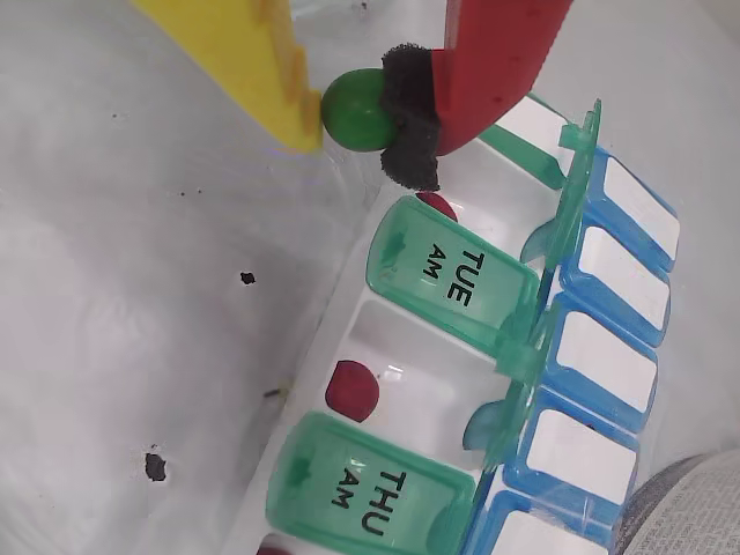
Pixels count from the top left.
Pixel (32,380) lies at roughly 11.8 centimetres from the camera.
